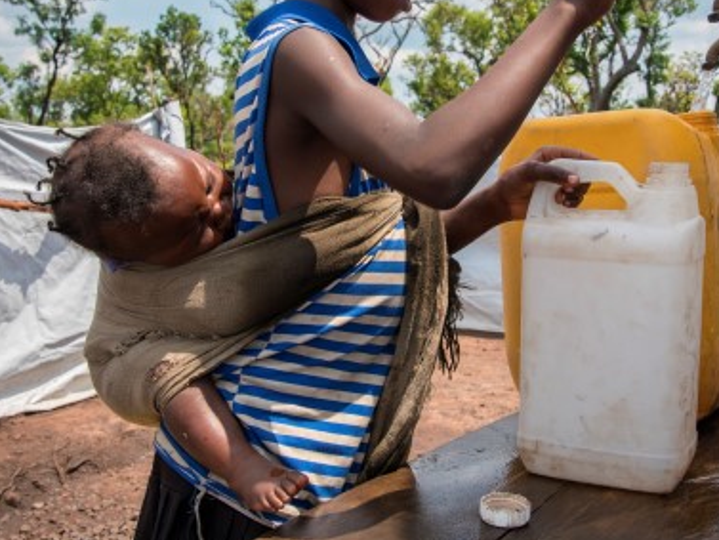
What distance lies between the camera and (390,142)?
101cm

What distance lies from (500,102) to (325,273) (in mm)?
396

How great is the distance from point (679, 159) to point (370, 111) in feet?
2.19

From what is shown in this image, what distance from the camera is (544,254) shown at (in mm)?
1193

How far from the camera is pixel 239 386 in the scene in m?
1.28

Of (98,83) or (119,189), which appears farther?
(98,83)

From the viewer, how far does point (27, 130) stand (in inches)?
196

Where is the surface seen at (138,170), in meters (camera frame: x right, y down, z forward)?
(-0.32, -0.15, 1.26)

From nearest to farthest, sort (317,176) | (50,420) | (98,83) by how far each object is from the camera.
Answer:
1. (317,176)
2. (50,420)
3. (98,83)

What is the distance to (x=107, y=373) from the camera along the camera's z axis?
1.36 metres

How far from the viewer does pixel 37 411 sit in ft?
17.5

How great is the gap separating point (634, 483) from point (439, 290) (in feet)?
1.33

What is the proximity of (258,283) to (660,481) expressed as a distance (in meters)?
0.64

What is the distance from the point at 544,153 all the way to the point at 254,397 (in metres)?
0.60

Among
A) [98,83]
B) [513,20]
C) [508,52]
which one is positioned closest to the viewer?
[508,52]

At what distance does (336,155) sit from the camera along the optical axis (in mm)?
1258

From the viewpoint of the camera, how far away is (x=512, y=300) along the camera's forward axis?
1.66m

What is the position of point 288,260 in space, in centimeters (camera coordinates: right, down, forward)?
(-10, -2, 122)

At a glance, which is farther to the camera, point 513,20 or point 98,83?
point 98,83

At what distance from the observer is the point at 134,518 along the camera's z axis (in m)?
3.76

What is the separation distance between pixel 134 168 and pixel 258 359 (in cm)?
34

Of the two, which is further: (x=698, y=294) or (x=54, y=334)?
(x=54, y=334)

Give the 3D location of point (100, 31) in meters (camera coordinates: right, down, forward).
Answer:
(-7.76, -7.22, 25.35)
